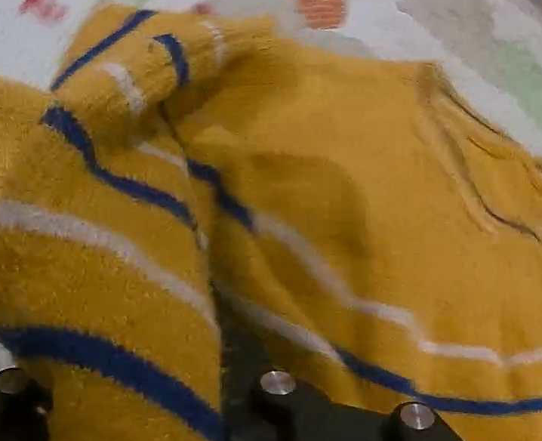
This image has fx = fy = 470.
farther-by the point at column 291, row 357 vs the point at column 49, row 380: 2.7 inches.
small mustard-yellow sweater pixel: column 398, row 226
